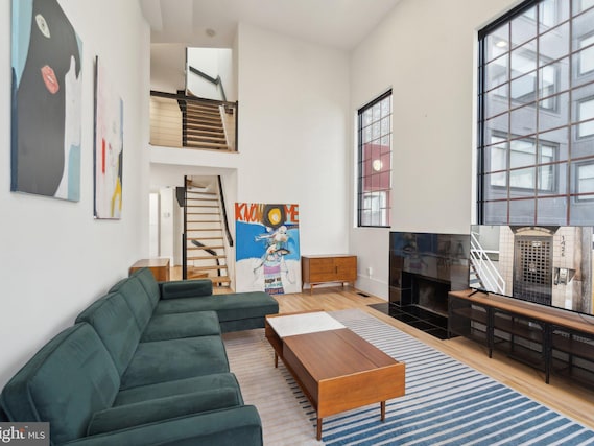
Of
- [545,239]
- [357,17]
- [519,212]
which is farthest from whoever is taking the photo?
[357,17]

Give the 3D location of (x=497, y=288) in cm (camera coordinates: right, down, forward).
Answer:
(212, 69, 303)

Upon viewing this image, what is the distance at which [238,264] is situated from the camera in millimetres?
5474

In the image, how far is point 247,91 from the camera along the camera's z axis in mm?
5606

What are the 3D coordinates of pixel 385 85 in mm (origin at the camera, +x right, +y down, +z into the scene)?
(1620, -2498, 5308)

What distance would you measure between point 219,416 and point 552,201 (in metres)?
3.54

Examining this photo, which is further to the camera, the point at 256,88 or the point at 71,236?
the point at 256,88

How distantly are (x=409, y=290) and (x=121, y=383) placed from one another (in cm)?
424

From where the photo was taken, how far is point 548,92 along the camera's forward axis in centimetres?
296

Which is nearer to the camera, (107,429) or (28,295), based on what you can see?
(107,429)

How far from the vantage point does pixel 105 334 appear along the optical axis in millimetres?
1784

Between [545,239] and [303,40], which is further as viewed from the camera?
[303,40]

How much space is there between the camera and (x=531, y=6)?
3106 millimetres

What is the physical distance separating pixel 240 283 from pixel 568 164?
483 centimetres

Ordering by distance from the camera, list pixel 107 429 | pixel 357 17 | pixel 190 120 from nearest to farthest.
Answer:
pixel 107 429 → pixel 357 17 → pixel 190 120

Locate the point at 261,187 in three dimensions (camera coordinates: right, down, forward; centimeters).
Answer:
(-66, -68, 569)

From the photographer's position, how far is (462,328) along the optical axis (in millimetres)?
3228

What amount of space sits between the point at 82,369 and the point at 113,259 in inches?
69.1

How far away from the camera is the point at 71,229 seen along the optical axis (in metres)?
1.90

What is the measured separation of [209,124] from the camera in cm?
659

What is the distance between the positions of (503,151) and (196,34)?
5911 millimetres

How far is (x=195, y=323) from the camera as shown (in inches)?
107

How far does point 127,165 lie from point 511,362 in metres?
4.69
